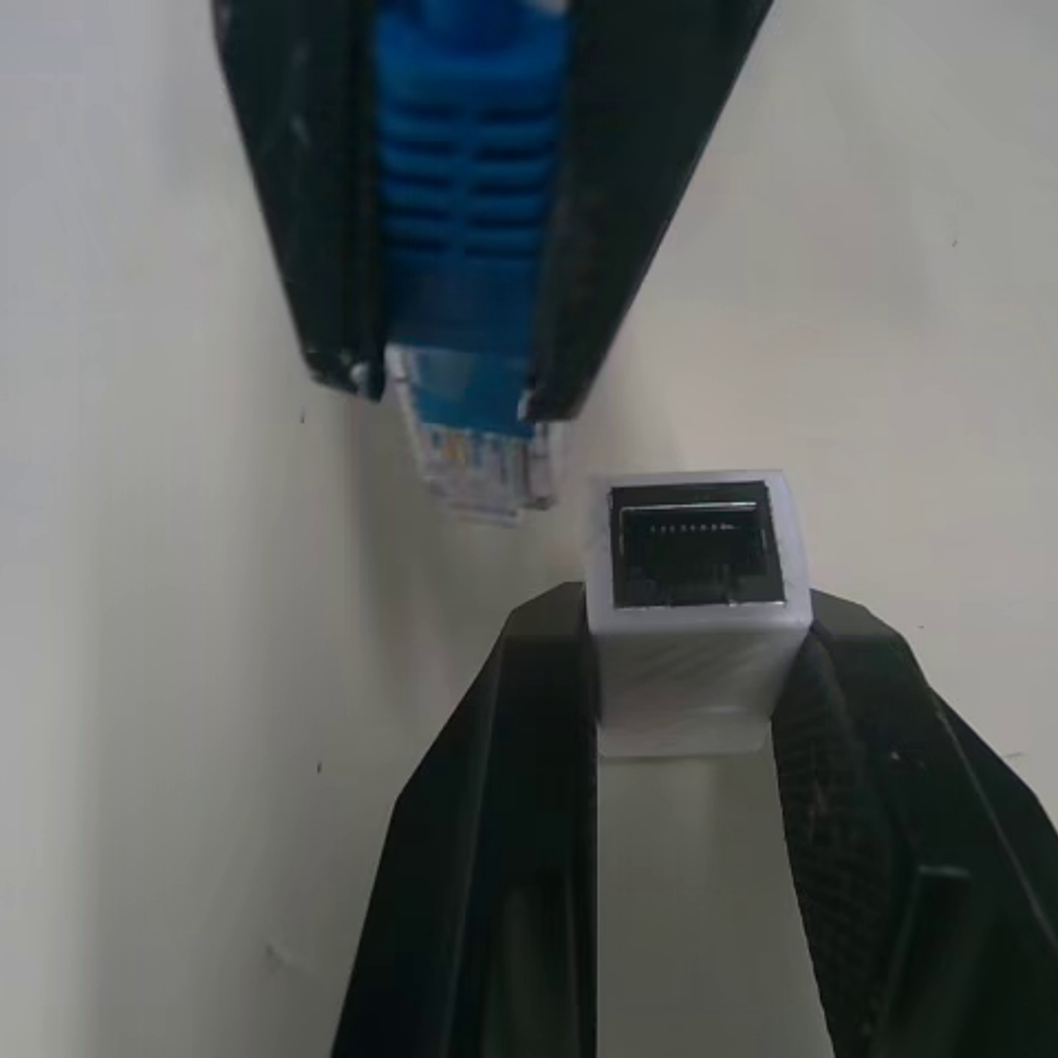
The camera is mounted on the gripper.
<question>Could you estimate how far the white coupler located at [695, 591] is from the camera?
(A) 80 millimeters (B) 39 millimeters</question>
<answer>(A)</answer>
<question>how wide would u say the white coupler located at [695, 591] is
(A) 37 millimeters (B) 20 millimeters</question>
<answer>(B)</answer>
